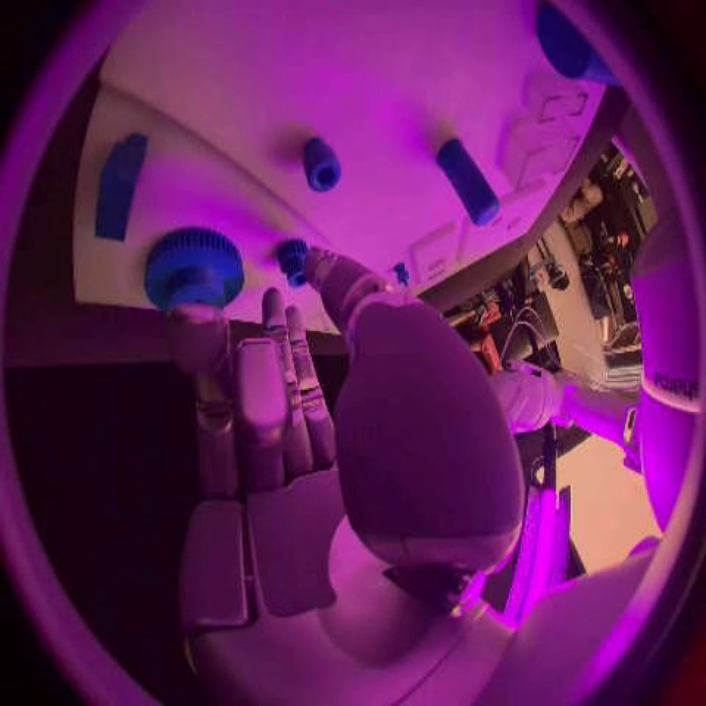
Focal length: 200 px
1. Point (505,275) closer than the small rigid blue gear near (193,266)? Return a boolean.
False
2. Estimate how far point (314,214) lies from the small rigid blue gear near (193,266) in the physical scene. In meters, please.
About 0.069 meters
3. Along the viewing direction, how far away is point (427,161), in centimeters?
About 8.4 centimeters
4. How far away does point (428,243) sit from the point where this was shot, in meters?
About 0.174 meters
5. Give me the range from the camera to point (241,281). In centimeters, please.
About 11.6 centimeters
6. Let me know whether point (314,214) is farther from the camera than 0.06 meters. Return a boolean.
True
